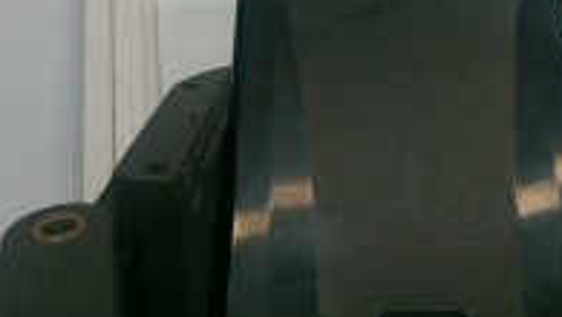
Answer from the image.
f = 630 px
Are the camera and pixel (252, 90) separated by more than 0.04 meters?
yes

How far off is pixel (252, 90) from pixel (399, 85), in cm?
2.0 centimeters

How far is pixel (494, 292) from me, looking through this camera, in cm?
7.3 centimeters

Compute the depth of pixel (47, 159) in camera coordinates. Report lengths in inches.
6.0 inches

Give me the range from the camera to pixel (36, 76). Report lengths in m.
0.161 meters

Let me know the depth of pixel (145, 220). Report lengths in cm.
7.0 centimeters

